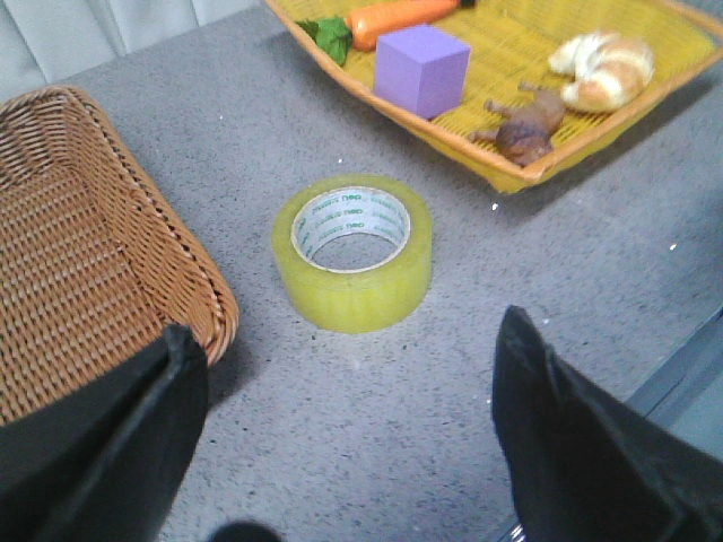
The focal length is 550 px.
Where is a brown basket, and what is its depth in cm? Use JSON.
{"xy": [102, 264], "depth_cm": 42.1}
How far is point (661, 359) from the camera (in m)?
0.345
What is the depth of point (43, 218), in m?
0.458
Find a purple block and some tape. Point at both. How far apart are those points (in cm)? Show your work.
Purple block: pixel (423, 62), depth ≈ 46.1 cm
Tape: pixel (369, 298), depth ≈ 35.1 cm
Gap in the image plane ≈ 19.1 cm
Depth gap = 46.1 − 35.1 = 11.0 cm
Straight-line distance = √(gap in the image plane² + depth gap²) = √(19.1² + 11.0²) = 22.0 cm
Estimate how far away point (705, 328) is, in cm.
35.9
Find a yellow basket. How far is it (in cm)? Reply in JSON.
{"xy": [513, 34], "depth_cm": 61.0}
